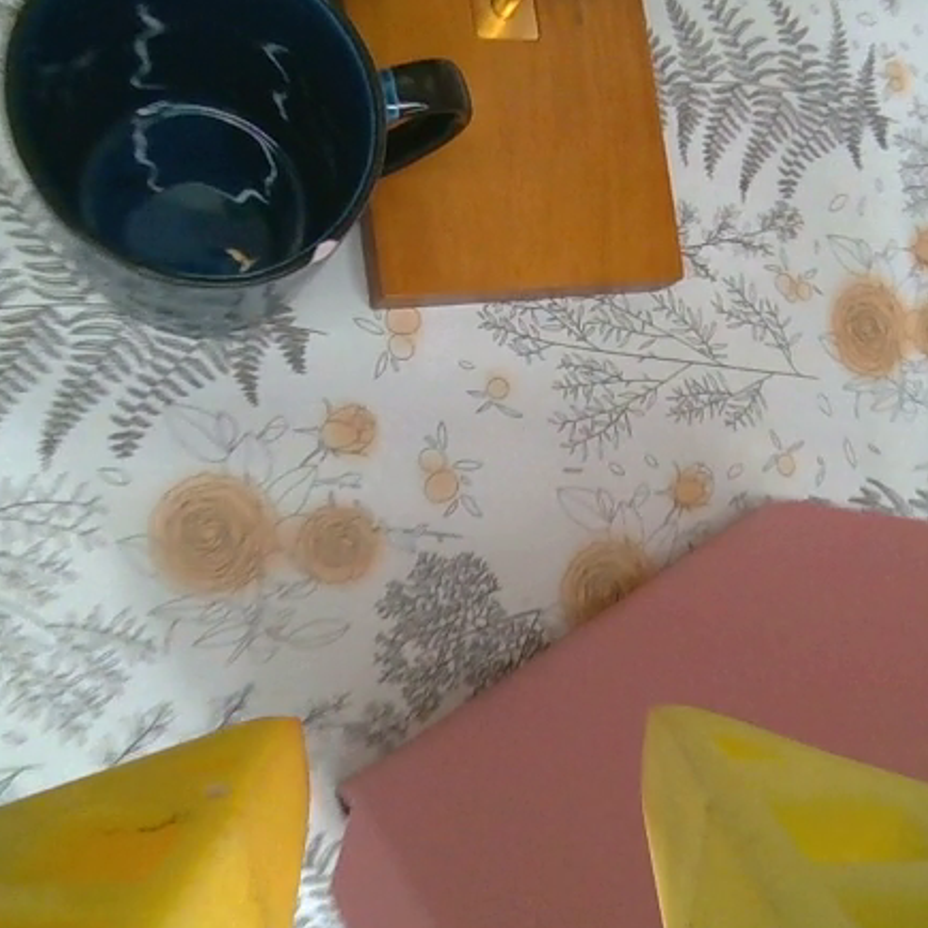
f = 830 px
> Taking the dark mug as reference, does the wooden block at (547, 201) lie to the right or left of it in the picture?
Right.
> Which vertical direction, in this photo, should the gripper move to close the distance between itself and the dark mug?
Up.
